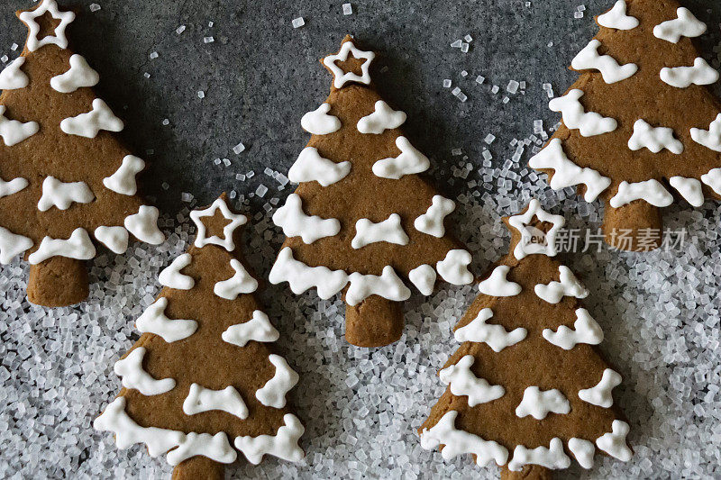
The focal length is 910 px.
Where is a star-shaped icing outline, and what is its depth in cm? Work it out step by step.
Pixel: (527, 235)
Endpoints: (531, 254), (540, 203)
Size in the image = sqrt((540 - 531)^2 + (254 - 203)^2) = 52 px
True size ≈ 1.8 cm
Distance from the camera = focal length * true size / size in the image = 910 * 1.8 / 52 = 31.5 cm
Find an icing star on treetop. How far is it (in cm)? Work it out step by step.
Pixel: (225, 229)
Endpoints: (197, 228), (247, 221)
Size in the image = sqrt((247 - 197)^2 + (228 - 221)^2) = 50 px
True size ≈ 1.7 cm
Distance from the camera = focal length * true size / size in the image = 910 * 1.7 / 50 = 30.9 cm
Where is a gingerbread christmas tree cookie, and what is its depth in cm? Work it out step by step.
Pixel: (364, 209)
Endpoints: (342, 41), (386, 344)
Size in the image = sqrt((386 - 342)^2 + (344 - 41)^2) = 306 px
True size ≈ 10.4 cm
Distance from the camera = focal length * true size / size in the image = 910 * 10.4 / 306 = 30.9 cm
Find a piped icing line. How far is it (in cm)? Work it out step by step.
Pixel: (461, 442)
Endpoints: (424, 429), (507, 458)
Size in the image = sqrt((507 - 424)^2 + (458 - 429)^2) = 88 px
True size ≈ 3.0 cm
Distance from the camera = focal length * true size / size in the image = 910 * 3.0 / 88 = 31.0 cm
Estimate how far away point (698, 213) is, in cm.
32.0
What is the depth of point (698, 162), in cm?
30.8
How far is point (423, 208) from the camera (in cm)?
31.1
